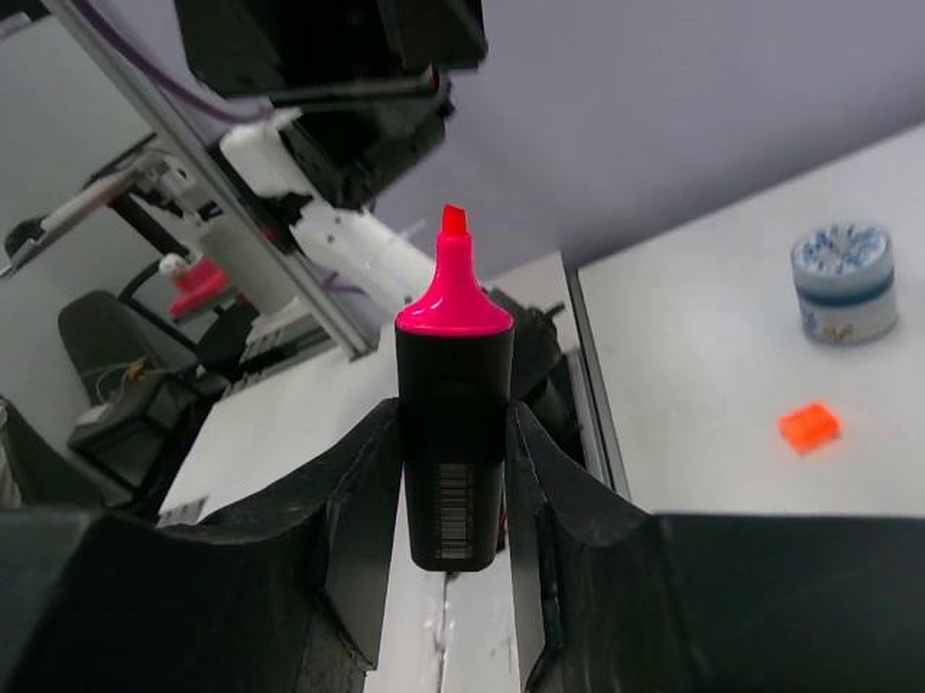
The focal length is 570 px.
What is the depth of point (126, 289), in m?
1.683
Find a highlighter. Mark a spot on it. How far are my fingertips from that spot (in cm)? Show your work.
Where the fingertips would meet: pixel (452, 415), depth ≈ 14.9 cm
Highlighter: pixel (454, 338), depth ≈ 12.7 cm
Ahead = object depth - fingertip depth = 12.7 - 14.9 = -2.2 cm
Right of the fingertips ≈ 0.1 cm
Down from the fingertips ≈ -2.0 cm
Straight-line distance = √(ahead² + right² + down²) = √((-2.2)² + 0.1² + (-2.0)²) = 3.0 cm
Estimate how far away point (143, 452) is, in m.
2.475
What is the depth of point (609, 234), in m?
0.710
